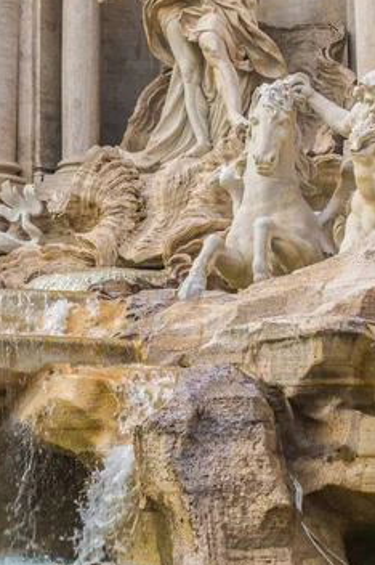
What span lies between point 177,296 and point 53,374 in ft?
7.34

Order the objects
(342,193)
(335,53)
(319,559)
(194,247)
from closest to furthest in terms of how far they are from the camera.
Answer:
(319,559) → (342,193) → (194,247) → (335,53)

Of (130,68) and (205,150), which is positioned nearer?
(205,150)

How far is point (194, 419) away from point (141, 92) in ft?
33.8

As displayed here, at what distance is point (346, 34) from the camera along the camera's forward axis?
47.0 ft

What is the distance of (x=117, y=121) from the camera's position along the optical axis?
15.8 m

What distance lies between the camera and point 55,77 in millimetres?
15002

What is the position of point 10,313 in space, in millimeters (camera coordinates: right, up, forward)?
(-1307, -231, 9418)

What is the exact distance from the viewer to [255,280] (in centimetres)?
897

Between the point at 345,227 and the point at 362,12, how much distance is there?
457 cm

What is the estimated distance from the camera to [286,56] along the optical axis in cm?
1477

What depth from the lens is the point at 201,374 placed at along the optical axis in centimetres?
598

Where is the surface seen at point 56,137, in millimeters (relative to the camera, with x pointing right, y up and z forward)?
(-1542, 1711, 14966)

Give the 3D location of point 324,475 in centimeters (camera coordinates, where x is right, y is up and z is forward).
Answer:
(63, -88, 593)

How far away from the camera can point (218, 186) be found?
12.4m

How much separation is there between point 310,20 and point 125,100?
2.49m

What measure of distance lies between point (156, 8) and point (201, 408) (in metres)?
8.96

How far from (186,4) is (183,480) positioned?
30.1 ft

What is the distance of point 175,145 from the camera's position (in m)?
13.7

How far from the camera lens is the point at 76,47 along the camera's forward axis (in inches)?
572

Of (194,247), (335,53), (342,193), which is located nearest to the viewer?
(342,193)

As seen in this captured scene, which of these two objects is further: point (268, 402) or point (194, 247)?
point (194, 247)
